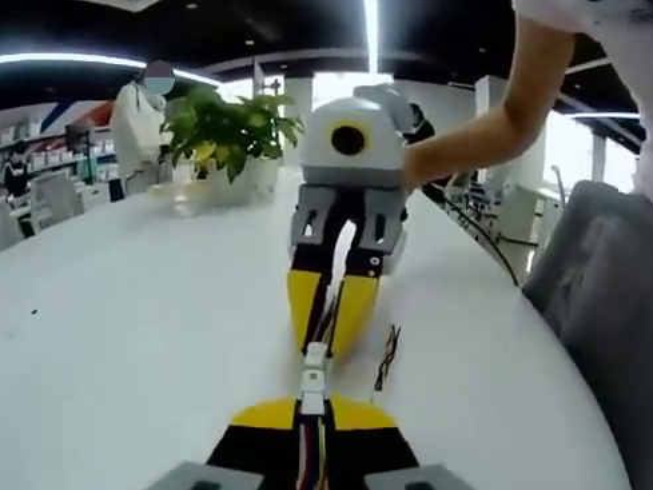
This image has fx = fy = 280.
### Which object lies further away from the lens, the spot at 397,226 or the spot at 411,279?
spot at 411,279

### Is the spot at 339,144 nearer to the point the photo was taken from than the spot at 303,306? (Y/N)
N

### Quick one: depth of the spot at 140,419? In cm, please.
12.3

### Estimate the distance between the camera and the spot at 493,457. In cm, please.
10.6

### How far into the scene is the spot at 520,407, counting from the camera? In cm, please.
13.7

### dist the spot at 411,279 to the spot at 303,306? In cm, please.
20.0

